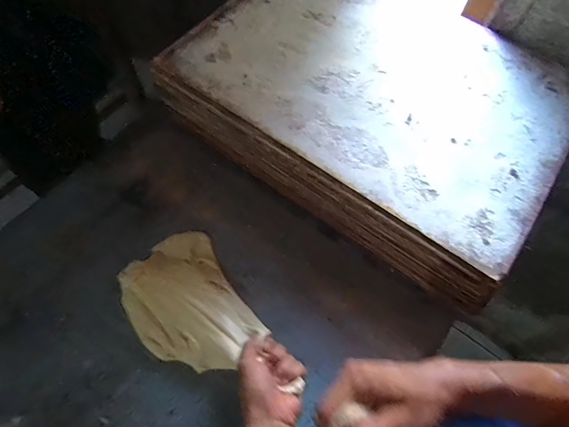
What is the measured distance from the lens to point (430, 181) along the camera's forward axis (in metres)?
0.514

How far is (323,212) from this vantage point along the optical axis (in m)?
0.591

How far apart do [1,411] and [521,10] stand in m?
0.961

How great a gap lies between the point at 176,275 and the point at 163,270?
2.2cm

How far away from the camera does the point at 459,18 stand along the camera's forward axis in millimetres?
687

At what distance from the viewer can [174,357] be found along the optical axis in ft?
1.655

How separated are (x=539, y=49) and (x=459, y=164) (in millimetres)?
321

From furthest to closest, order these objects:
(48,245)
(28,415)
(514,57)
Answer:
(514,57), (48,245), (28,415)

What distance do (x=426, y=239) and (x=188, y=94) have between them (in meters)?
0.409

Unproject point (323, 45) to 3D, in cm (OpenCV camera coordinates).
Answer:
(6.5, -28.1, 63.2)

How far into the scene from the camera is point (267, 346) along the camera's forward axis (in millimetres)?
483

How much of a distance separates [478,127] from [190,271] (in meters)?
0.474

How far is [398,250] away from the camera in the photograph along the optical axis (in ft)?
1.766

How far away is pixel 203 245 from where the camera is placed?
585 millimetres

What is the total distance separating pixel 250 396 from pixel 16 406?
310mm

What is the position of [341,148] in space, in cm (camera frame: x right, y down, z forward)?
(8.0, -9.1, 53.4)

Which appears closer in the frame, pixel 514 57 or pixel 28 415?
pixel 28 415

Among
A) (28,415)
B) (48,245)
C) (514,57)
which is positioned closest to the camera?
(28,415)

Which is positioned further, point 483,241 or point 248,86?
point 248,86

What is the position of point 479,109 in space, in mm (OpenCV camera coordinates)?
(299, -159, 580)

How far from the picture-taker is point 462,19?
68.2cm

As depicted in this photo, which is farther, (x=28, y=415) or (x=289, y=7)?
(x=289, y=7)

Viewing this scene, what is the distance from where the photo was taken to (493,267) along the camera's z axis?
0.466 m
